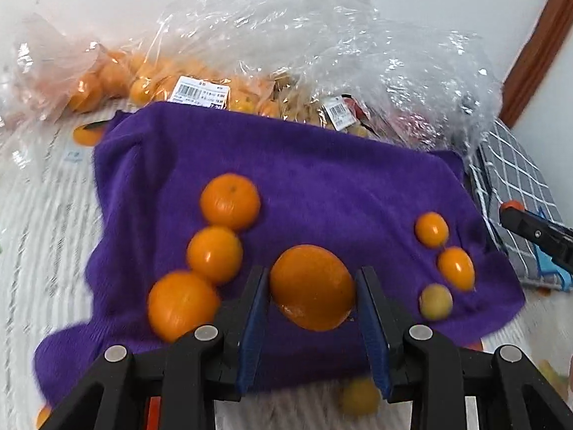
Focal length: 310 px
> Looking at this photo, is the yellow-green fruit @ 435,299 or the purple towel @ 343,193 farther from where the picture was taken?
the purple towel
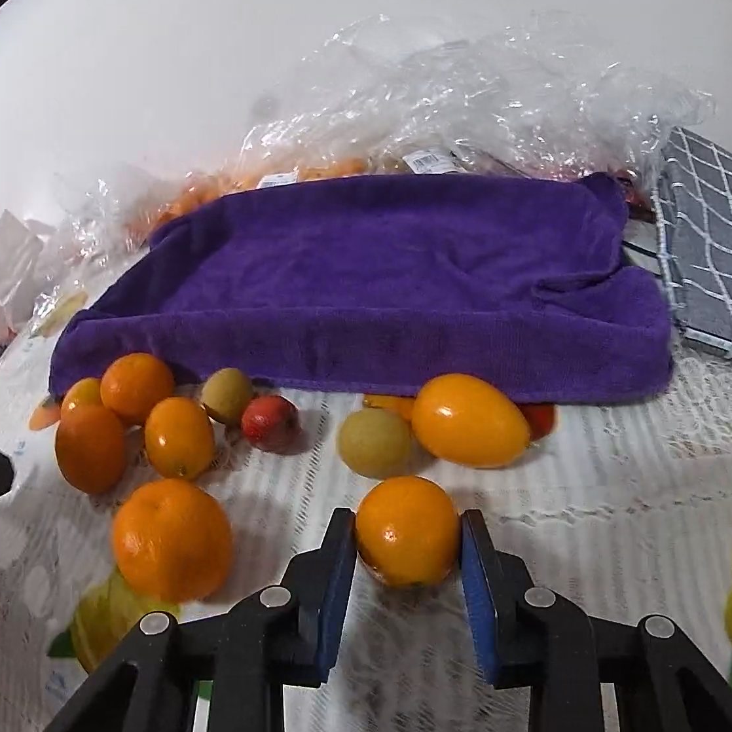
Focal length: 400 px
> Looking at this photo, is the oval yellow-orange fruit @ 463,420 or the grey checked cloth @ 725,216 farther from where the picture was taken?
the grey checked cloth
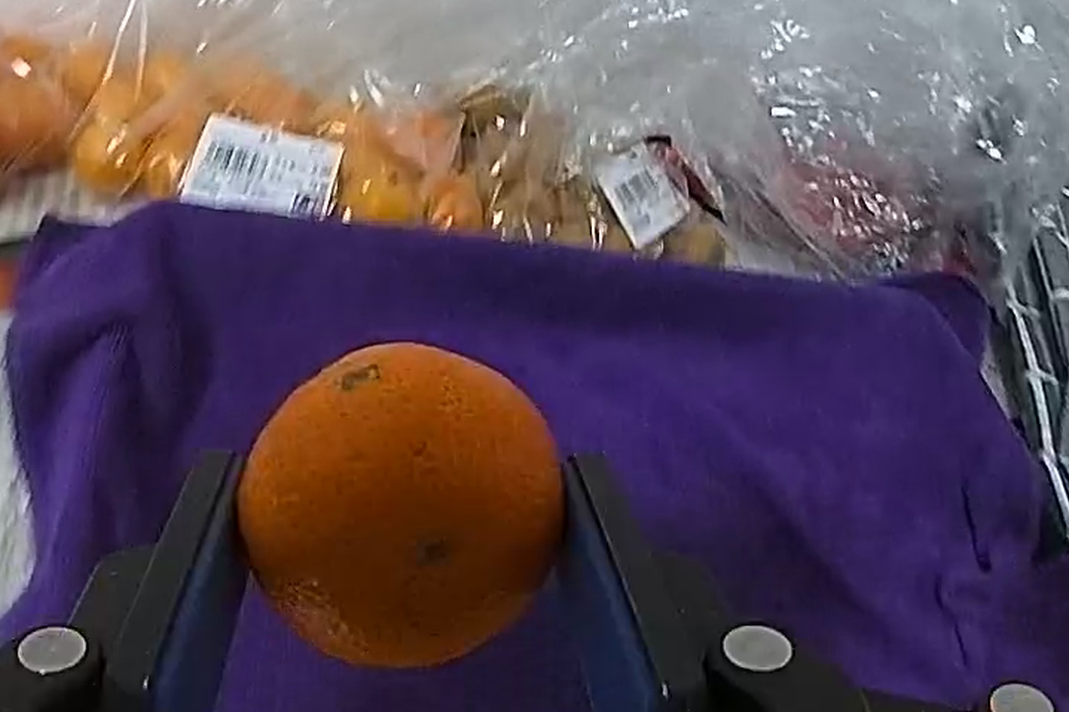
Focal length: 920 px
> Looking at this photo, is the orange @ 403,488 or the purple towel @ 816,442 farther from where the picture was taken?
the purple towel
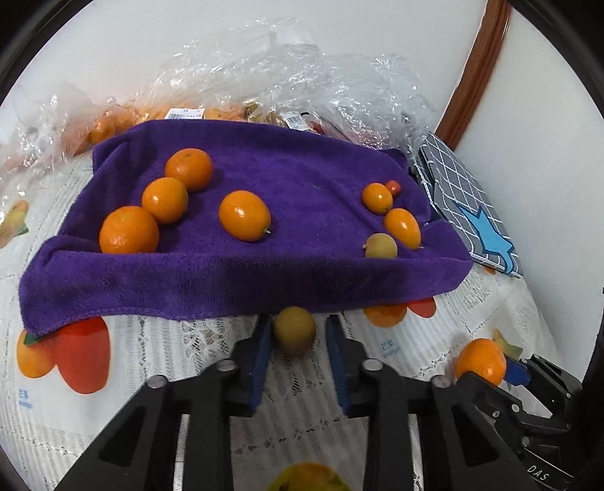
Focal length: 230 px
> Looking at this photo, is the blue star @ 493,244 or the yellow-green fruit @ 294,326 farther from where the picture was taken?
the blue star
